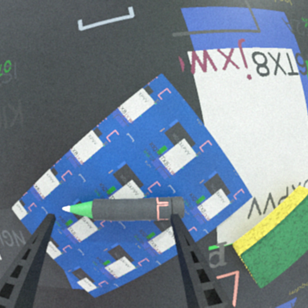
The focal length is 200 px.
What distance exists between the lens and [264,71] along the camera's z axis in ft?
0.501

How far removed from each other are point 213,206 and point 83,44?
179mm

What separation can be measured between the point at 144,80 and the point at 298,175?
0.578 feet

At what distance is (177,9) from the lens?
0.479 feet

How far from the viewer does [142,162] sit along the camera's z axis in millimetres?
147

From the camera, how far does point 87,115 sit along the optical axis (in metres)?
0.154

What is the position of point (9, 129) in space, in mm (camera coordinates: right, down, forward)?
(-140, -24, 153)

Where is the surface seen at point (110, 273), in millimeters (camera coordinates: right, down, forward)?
(-39, 112, 156)

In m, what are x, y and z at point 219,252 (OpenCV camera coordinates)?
(0.065, 0.095, 0.168)

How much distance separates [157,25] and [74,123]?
11.4 centimetres

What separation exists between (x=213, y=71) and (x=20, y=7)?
222 millimetres

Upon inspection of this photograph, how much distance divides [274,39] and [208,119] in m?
0.118

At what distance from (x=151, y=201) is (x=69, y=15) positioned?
7.32 inches

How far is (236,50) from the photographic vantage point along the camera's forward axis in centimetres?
15.1

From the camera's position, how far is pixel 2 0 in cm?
13.7

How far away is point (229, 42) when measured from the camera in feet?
0.491

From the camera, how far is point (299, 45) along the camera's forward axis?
150 mm

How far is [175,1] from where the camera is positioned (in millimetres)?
145
